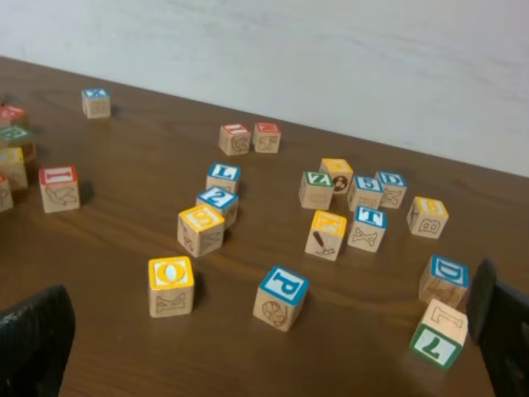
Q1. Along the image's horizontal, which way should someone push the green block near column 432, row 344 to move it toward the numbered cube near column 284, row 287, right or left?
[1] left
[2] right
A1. 1

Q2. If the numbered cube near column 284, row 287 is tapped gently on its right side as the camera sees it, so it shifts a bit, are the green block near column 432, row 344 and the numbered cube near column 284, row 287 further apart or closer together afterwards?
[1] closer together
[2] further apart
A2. 2

